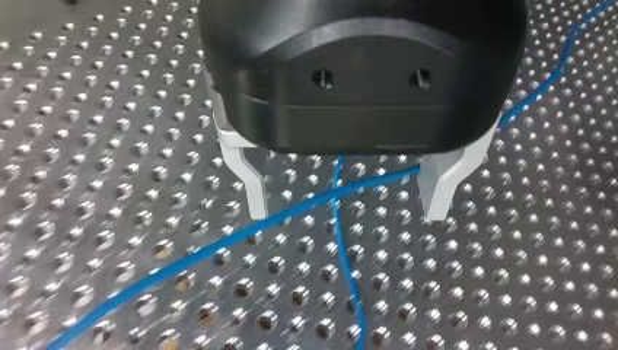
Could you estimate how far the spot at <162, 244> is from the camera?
about 8.7 in
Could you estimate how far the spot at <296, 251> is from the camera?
about 9.2 in
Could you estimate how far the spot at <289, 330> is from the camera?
about 8.3 in
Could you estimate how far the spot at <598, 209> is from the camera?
about 11.6 in
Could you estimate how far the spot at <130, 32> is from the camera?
about 11.7 in
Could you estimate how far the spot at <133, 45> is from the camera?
about 11.5 in
